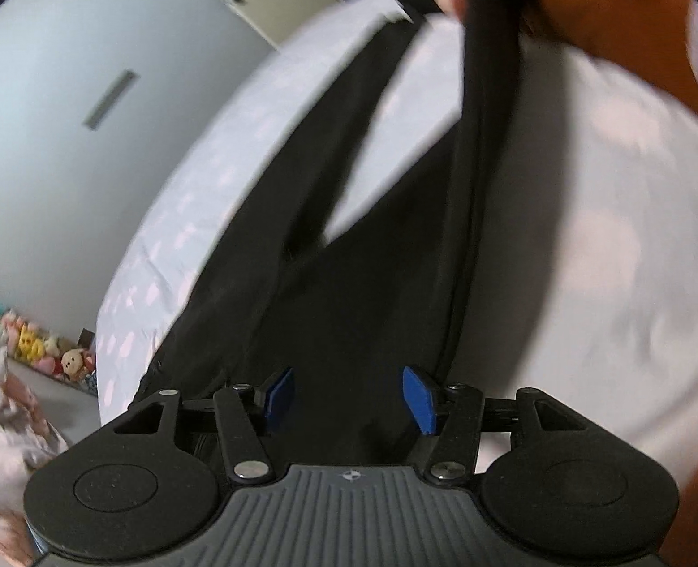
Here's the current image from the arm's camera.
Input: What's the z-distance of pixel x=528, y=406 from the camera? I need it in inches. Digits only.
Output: 3.2
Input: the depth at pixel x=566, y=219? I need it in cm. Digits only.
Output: 16.1
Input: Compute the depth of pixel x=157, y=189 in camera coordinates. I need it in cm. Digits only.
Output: 166.7
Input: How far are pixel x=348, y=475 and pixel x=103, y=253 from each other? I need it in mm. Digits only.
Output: 2085
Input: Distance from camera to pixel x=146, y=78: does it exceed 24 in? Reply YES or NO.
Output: YES
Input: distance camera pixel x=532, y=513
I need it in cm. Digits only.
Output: 4.3
